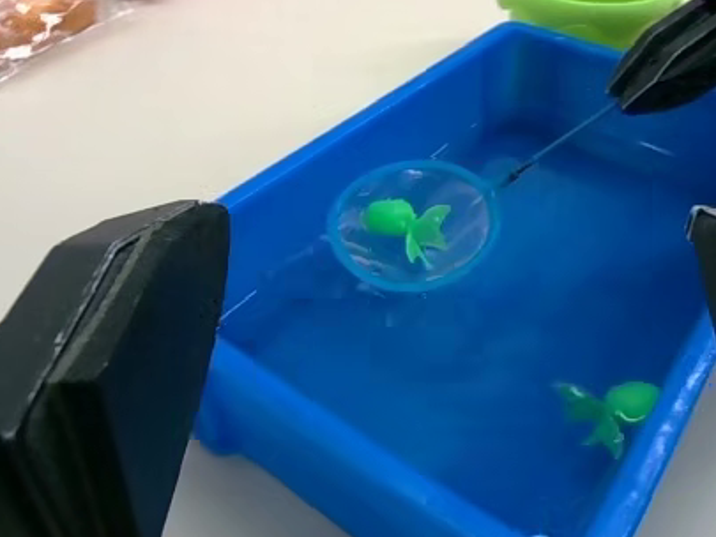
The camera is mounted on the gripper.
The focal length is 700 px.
Comparing the spot at <651, 465> and the spot at <451, 361>, the more distant object is the spot at <451, 361>.
Along the camera's viewing axis, the spot at <142, 253> is 7 centimeters out.
The spot at <191, 385> lies at roughly 8 centimeters from the camera.
Seen from the camera, the spot at <368, 532> lies at a depth of 22 centimeters.
Of the spot at <587, 36> and the spot at <642, 55>, the more remote from the camera is the spot at <587, 36>.
Between the spot at <142, 253> and the spot at <587, 36>, the distance is 31 centimeters.
The estimated distance from the spot at <642, 55> to the spot at <451, 361> is 16 centimeters.
